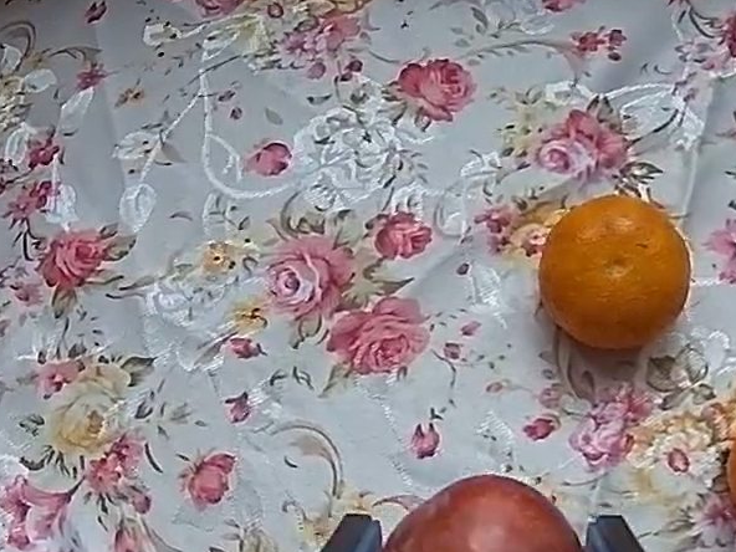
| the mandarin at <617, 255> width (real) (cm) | 4 |
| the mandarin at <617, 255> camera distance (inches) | 10 |
